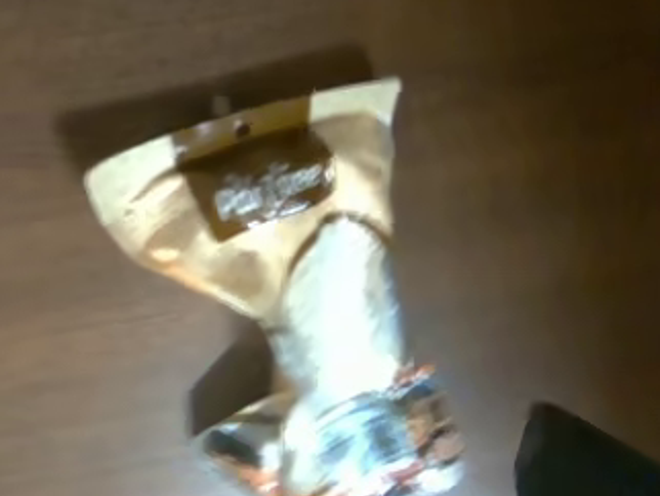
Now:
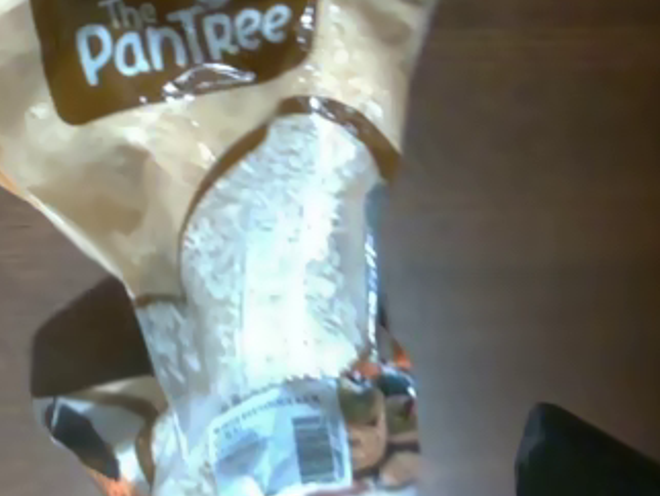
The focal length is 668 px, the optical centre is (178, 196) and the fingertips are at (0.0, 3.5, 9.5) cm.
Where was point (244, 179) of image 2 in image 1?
[311, 261]
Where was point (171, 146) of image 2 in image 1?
[269, 248]
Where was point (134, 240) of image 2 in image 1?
[260, 300]
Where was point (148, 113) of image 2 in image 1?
[255, 232]
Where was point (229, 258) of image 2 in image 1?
[310, 309]
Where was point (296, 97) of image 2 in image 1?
[331, 213]
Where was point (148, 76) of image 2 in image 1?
[252, 212]
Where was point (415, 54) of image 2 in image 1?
[388, 182]
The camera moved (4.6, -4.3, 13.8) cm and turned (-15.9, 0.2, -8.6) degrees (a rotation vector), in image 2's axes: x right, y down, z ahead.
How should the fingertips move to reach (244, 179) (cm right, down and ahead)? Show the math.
Same point in image 1: (311, 261)
Lens distortion: small
Without the rotation = (311, 261) rotated by (15.9, -0.2, 8.6) degrees = (312, 94)
Parallax in y = 94 − 179 = -85 px
Pixels from centre = 94 − 196 = -102 px
Depth = (focal length × move down − pixels from centre × move ahead) / parallax = (668 × (-4.3) − (-102) × 13.8) / (-85) = (-2872.4 − (-1407.6)) / (-85) = -1464.8 / (-85) = 17.2 cm
Right of the camera = (x − centre x) × depth / focal length = (244 − 178) × 17.2 / 668 = 1.7 cm
Down from the camera = (y − centre y) × depth / focal length = (179 − 196) × 17.2 / 668 = -0.4 cm
From the fingertips = (right, down, depth) − fingertips = (1.7, -0.4, 17.2) − (0.0, 3.5, 9.5) = (1.7, -3.9, 7.7) cm
Between the fingers? no
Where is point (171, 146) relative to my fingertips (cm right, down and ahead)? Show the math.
Same point in image 1: (269, 248)
Lens distortion: small
Without the rotation = (269, 248) rotated by (15.9, -0.2, 8.6) degrees = (273, 75)
Parallax in x = 273 − 171 = 102 px
Pixels from centre = 273 − 178 = 95 px
Depth = (focal length × move right − pixels from centre × move ahead) / parallax = (668 × 4.6 − 95 × 13.8) / 102 = (3072.8 − 1311) / 102 = 1761.8 / 102 = 17.3 cm
Right of the camera = (x − centre x) × depth / focal length = (171 − 178) × 17.3 / 668 = -0.2 cm
Down from the camera = (y − centre y) × depth / focal length = (146 − 196) × 17.3 / 668 = -1.3 cm
From the fingertips = (right, down, depth) − fingertips = (-0.2, -1.3, 17.3) − (0.0, 3.5, 9.5) = (-0.2, -4.8, 7.8) cm
Between the fingers? no
